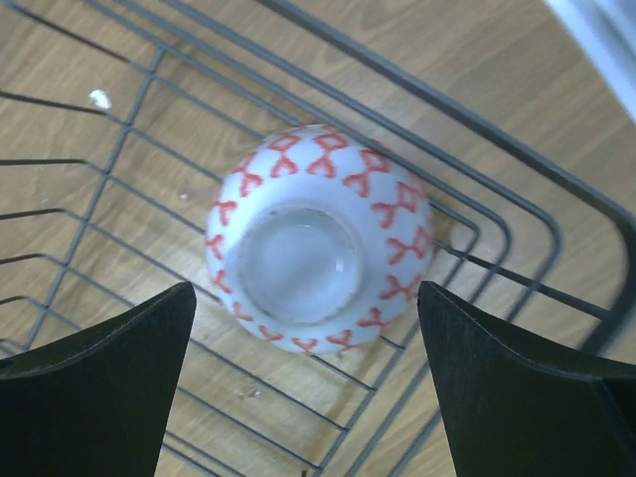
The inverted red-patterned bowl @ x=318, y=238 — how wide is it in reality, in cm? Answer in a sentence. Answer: That'd be about 9.6 cm.
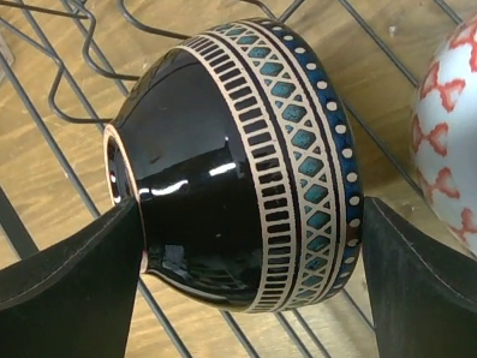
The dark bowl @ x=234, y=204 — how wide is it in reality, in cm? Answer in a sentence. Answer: That'd be about 7.2 cm.
